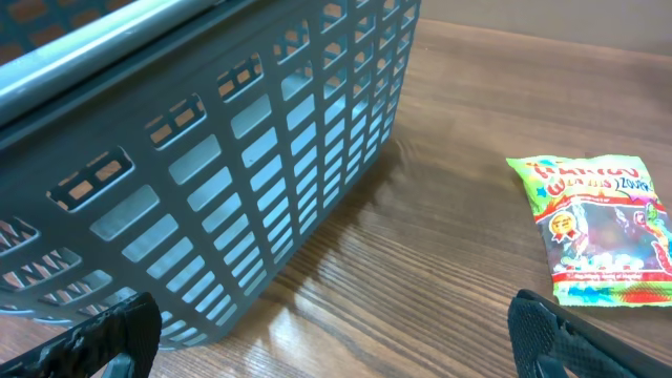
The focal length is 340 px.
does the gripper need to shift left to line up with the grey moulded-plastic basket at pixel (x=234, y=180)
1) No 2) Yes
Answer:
2)
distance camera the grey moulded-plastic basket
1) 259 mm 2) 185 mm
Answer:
2)
